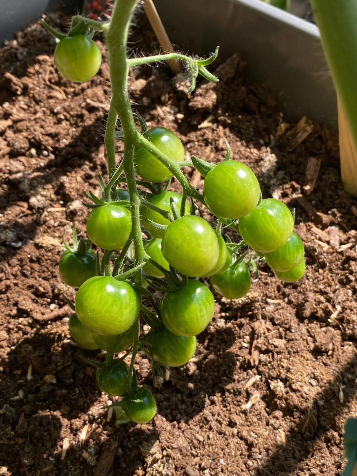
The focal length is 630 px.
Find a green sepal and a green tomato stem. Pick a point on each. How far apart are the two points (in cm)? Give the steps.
Green sepal: pixel (156, 209), depth ≈ 27.3 cm
Green tomato stem: pixel (133, 358), depth ≈ 28.6 cm
Offset in the image plane ≈ 6.8 cm
Depth offset = 28.6 - 27.3 = 1.3 cm
Straight-line distance = √(offset in the image plane² + depth offset²) = √(6.8² + 1.3²) = 6.9 cm
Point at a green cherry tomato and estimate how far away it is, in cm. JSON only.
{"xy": [107, 305], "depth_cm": 25.5}
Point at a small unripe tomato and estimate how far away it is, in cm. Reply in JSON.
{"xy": [77, 58], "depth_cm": 28.5}
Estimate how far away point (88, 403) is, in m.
0.36
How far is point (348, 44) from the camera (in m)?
0.18
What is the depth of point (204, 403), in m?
0.37
